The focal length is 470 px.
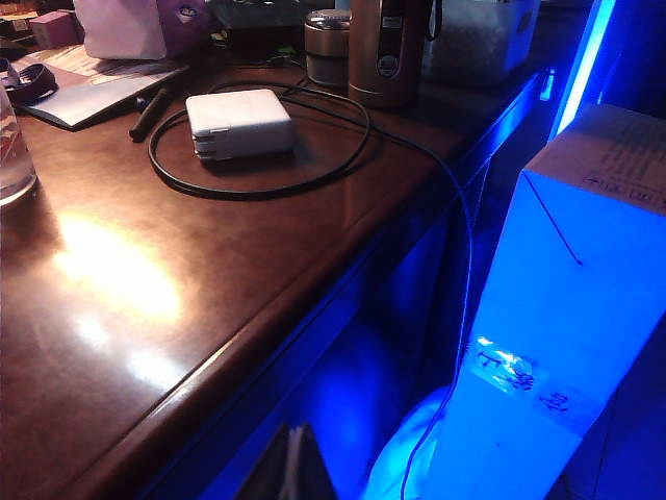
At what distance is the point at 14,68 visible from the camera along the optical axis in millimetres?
509

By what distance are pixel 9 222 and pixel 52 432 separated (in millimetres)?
177

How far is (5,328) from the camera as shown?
24.0 cm

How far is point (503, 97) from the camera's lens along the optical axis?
502 millimetres

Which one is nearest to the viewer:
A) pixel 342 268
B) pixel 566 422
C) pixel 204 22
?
pixel 342 268

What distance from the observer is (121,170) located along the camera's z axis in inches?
14.35

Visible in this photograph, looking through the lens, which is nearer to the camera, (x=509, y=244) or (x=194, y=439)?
(x=194, y=439)

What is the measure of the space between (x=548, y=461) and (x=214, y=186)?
1.235ft

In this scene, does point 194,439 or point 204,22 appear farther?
point 204,22

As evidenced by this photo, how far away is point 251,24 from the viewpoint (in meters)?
0.576

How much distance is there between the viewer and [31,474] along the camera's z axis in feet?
0.596

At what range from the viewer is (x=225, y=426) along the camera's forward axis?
0.224m

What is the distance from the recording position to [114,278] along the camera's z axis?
10.63 inches

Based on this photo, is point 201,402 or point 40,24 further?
point 40,24

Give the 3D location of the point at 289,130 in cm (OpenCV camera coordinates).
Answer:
(-4.0, -9.5, 38.4)

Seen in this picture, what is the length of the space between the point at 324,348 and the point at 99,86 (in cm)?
37.2

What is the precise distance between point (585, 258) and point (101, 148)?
0.378m

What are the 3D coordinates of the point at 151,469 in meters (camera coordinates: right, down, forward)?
(-0.076, 0.089, 0.192)

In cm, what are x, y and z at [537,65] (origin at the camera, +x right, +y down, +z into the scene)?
(24.8, -22.9, 59.4)

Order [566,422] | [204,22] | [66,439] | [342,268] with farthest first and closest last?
[204,22] > [566,422] > [342,268] > [66,439]

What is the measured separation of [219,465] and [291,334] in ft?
0.230

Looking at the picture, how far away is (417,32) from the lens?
436 mm

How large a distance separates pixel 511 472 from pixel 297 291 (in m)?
0.345
